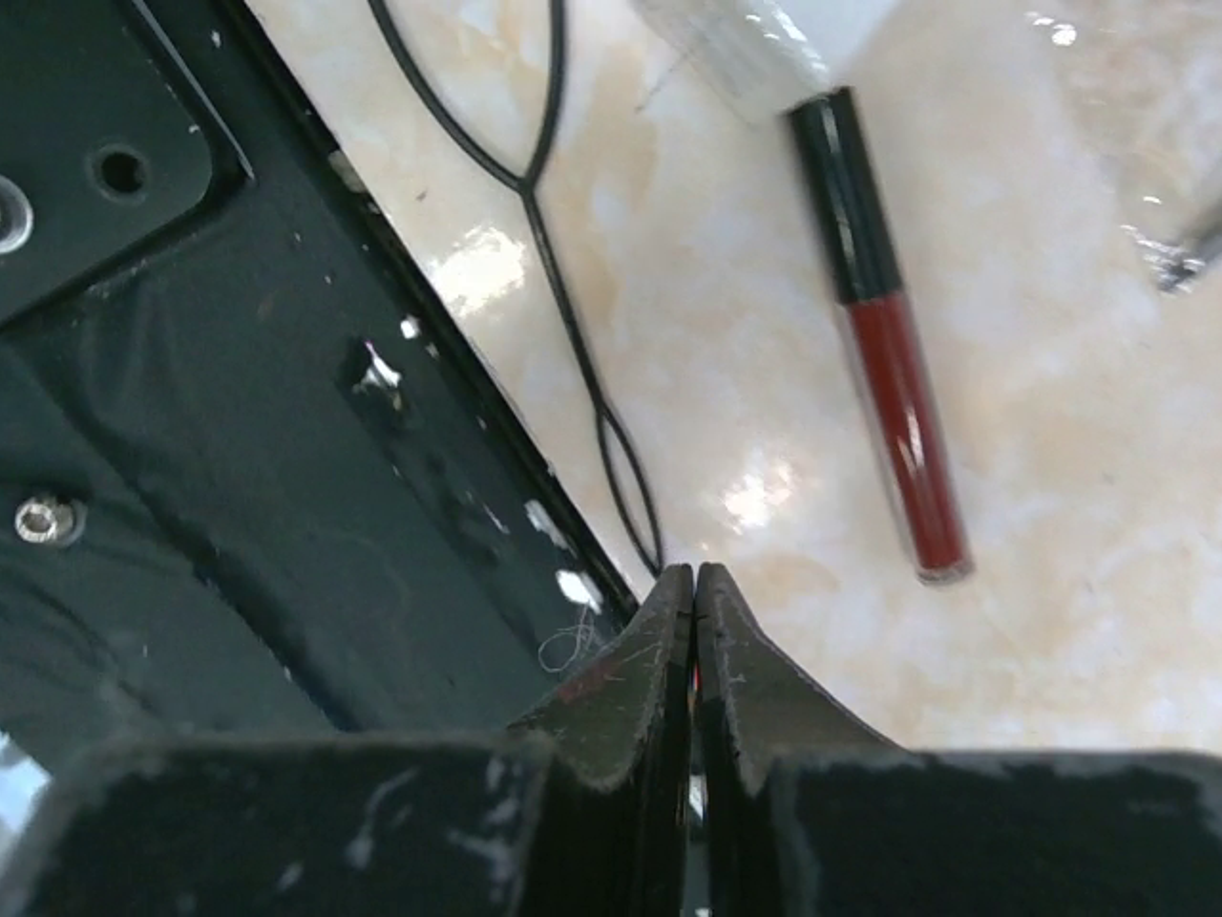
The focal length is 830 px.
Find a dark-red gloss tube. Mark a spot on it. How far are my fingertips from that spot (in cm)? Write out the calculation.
Where the fingertips would meet: at (696, 578), depth ≈ 14.9 cm
Dark-red gloss tube: at (833, 153), depth ≈ 15.1 cm
Ahead = object depth - fingertip depth = 15.1 - 14.9 = 0.2 cm
Right of the fingertips ≈ 2.5 cm
Down from the fingertips ≈ -7.7 cm
Total distance = sqrt(ahead^2 + right^2 + down^2) = sqrt(0.2^2 + 2.5^2 + (-7.7)^2) = 8.1 cm
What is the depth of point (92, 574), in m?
0.153
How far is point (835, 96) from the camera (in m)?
0.149
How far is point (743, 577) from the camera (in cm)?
18.4
